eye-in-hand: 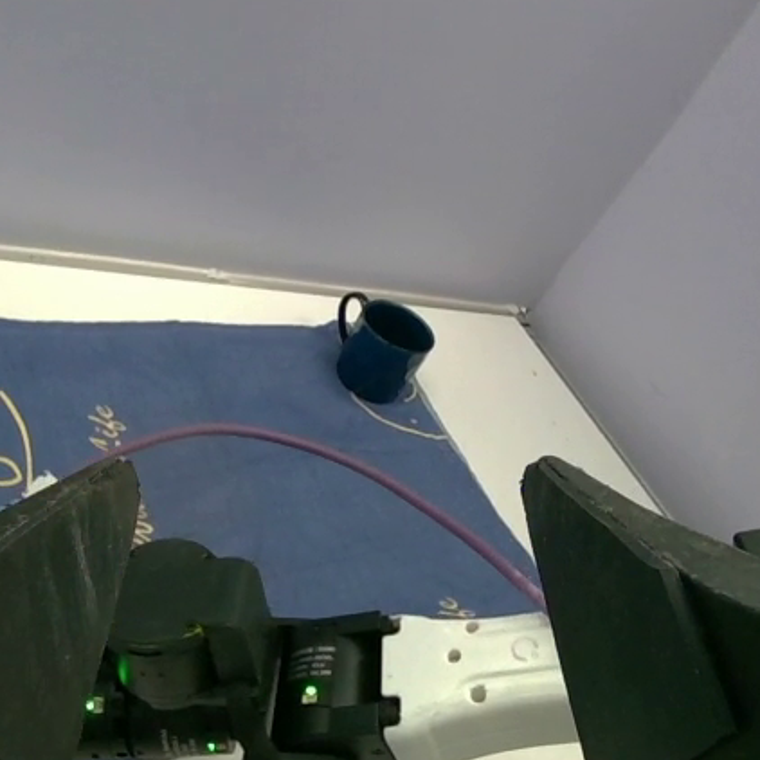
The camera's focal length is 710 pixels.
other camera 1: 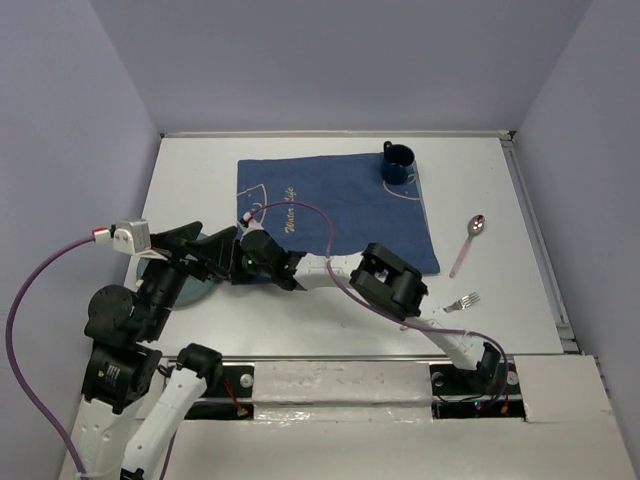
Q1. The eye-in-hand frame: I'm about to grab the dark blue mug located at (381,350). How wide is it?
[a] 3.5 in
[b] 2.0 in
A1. [a]

